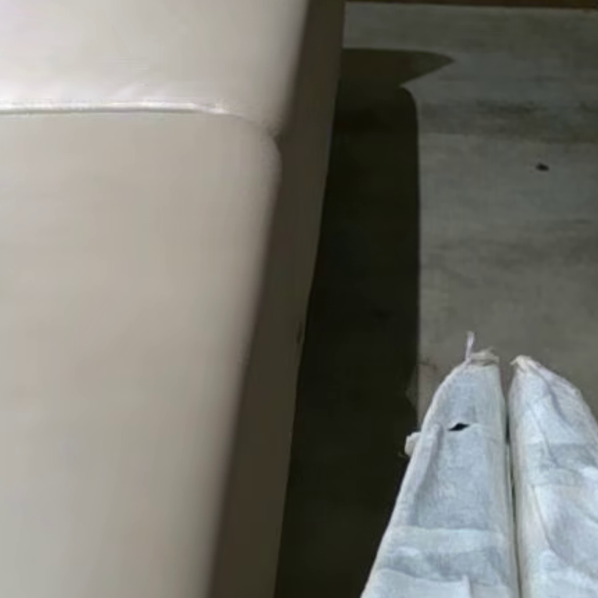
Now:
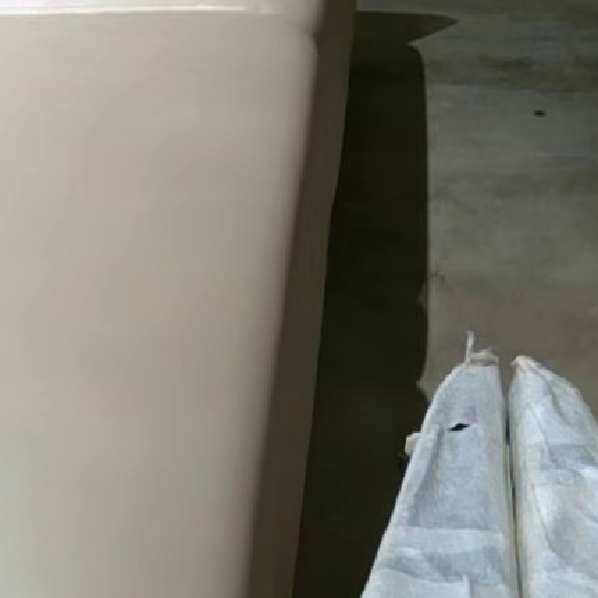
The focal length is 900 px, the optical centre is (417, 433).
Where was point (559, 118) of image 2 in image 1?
[564, 174]
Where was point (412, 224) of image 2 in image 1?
[402, 301]
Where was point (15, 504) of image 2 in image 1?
out of view
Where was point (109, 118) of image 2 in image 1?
[7, 278]
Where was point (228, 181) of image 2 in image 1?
[150, 372]
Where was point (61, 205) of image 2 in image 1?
out of view
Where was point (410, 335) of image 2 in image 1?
[398, 438]
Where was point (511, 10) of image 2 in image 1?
[512, 47]
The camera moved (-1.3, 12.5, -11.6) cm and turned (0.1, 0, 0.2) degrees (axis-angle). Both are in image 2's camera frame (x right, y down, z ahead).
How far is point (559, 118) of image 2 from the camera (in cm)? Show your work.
In image 1: (564, 174)
Lens distortion: small
Without the rotation = (564, 174) rotated by (-0.1, 0, -0.2) degrees = (563, 175)
Shift in y = 175 - 118 = 57 px
Pixels from centre = 175 - 433 = -258 px
Depth = (focal length · move down - pixels from centre · move ahead) / shift = (900 · 12.5 - (-258) · (-11.6)) / 57 = (11250 - 2992.8) / 57 = 8257.2 / 57 = 144.9 cm
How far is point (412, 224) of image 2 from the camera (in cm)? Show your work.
In image 1: (402, 301)
Lens distortion: small
Without the rotation = (402, 301) rotated by (-0.1, 0, -0.2) degrees = (402, 303)
Shift in y = 303 - 224 = 79 px
Pixels from centre = 303 - 433 = -130 px
Depth = (focal length · move down - pixels from centre · move ahead) / shift = (900 · 12.5 - (-130) · (-11.6)) / 79 = (11250 - 1508) / 79 = 9742 / 79 = 123.3 cm
